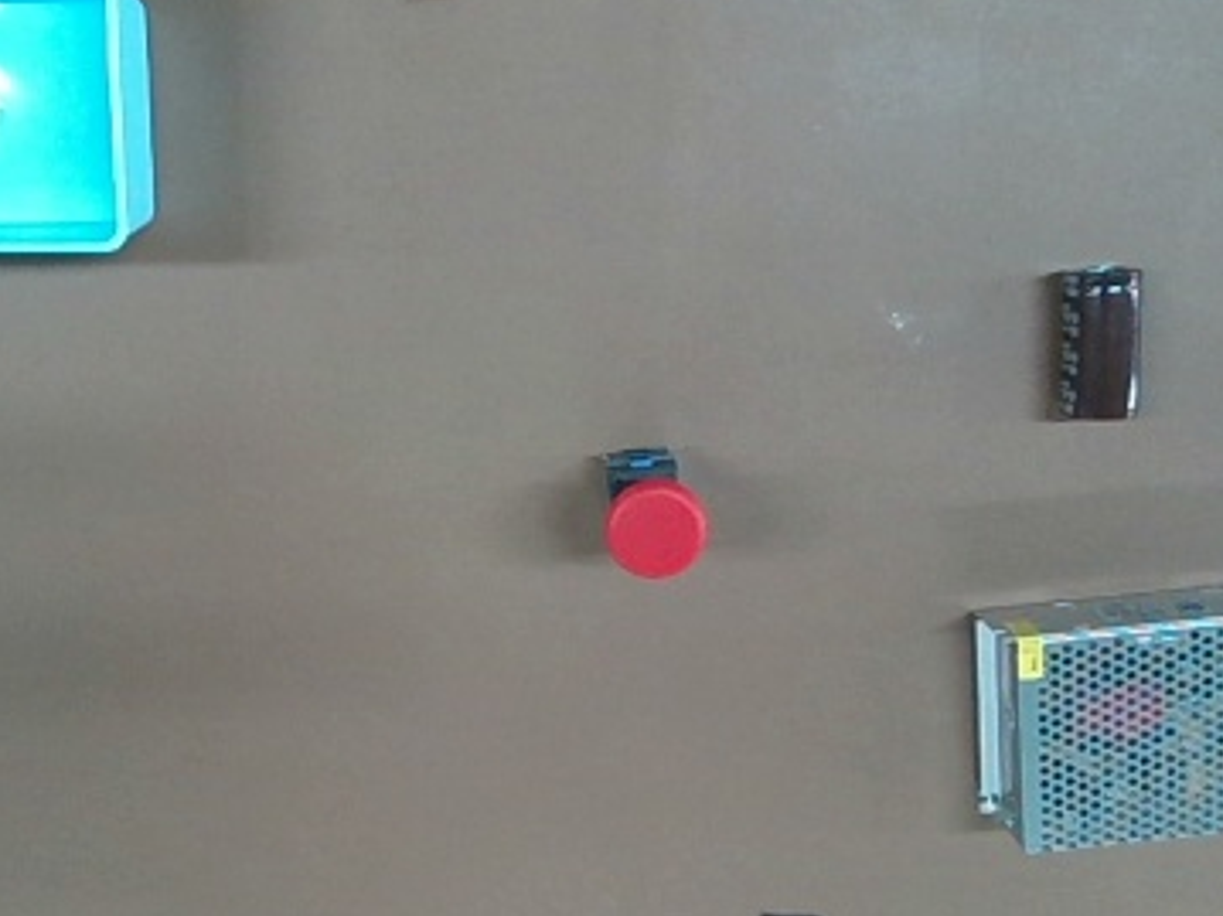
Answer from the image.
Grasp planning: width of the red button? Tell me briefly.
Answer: Width-wise, the red button comes in at 3.8 cm.
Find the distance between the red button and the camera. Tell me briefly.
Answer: The red button appears at a camera distance of 50.1 cm.
